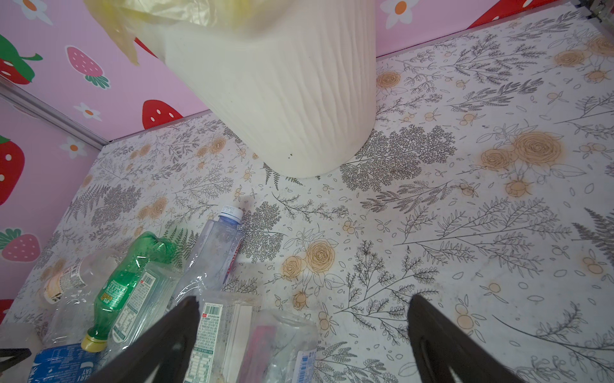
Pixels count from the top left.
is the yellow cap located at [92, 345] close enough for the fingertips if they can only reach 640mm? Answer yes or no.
yes
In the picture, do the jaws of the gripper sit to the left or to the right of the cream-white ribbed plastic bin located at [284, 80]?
right
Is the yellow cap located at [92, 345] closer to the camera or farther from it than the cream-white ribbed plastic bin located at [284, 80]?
farther
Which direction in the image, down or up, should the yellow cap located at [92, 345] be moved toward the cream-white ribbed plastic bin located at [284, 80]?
up
